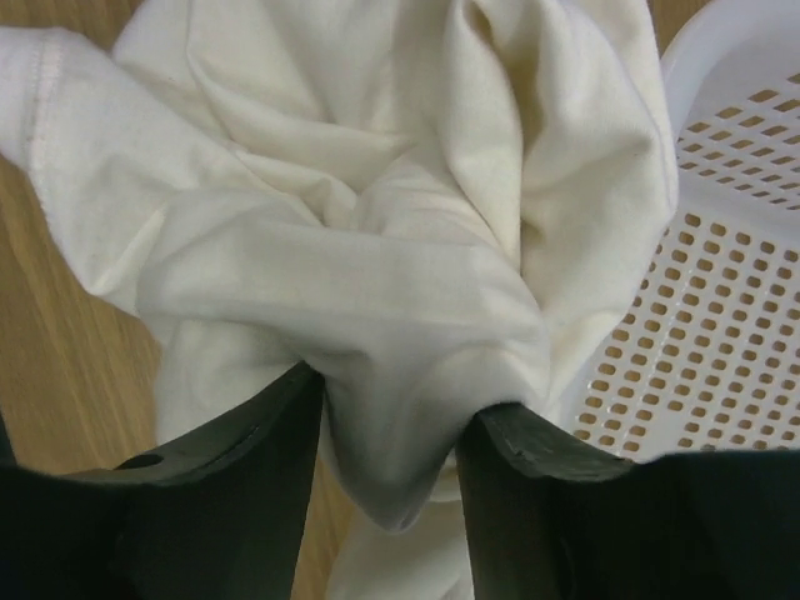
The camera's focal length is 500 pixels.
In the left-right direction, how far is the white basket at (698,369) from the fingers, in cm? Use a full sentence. The side offset from the fingertips to the white basket at (698,369) works out to 16.1 cm right.
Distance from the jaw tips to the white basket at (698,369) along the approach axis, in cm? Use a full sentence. The axial distance from the jaws to the white basket at (698,369) is 5.7 cm.
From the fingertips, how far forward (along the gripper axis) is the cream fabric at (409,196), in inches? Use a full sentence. In the pointing direction, the distance still to close between the jaws and the cream fabric at (409,196) is 0.9 in.
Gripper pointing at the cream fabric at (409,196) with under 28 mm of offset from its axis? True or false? false
